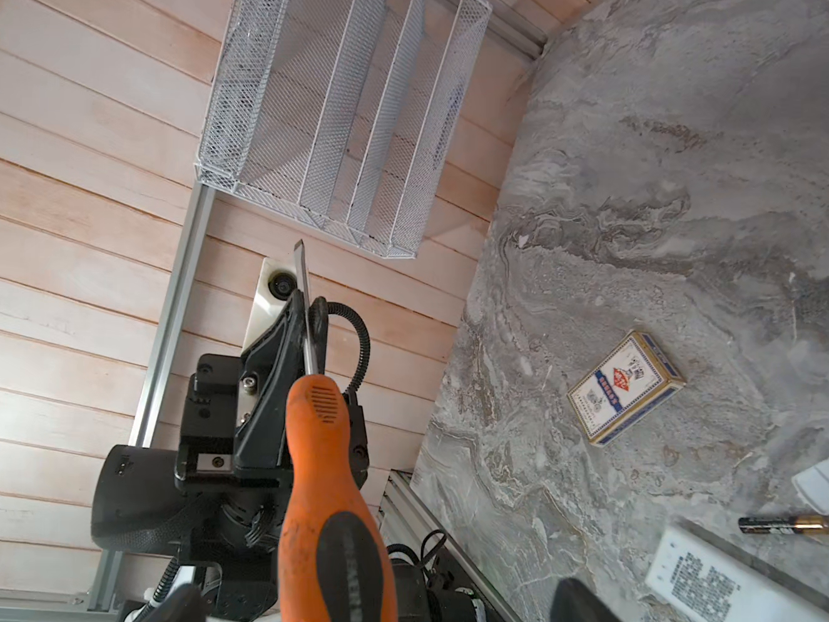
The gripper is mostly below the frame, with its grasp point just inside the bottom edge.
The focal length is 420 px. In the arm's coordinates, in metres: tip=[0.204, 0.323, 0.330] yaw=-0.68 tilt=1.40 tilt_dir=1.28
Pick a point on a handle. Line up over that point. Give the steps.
Handle: at (333, 517)
Going straight down, the gripper lands at: (369, 606)
Offset right in the picture ≈ -0.008 m
Offset up in the picture ≈ 0.021 m
Picture right, in the arm's axes = (cos(yaw), sin(yaw)) = (cos(-0.68), sin(-0.68)) = (0.778, -0.629)
Picture up, in the arm's axes = (-sin(yaw), cos(yaw)) = (0.629, 0.778)
Move = offset right * picture right + offset up * picture up = -0.008 * (0.778, -0.629) + 0.021 * (0.629, 0.778) = (0.007, 0.021) m
New position = tip + move = (0.204, 0.323) + (0.007, 0.021) = (0.211, 0.344) m
Length of the move = sqrt(0.007^2 + 0.021^2) = 0.022 m
Lined up to begin with (within 0.02 m)? 0.022 >= 0.02, so no
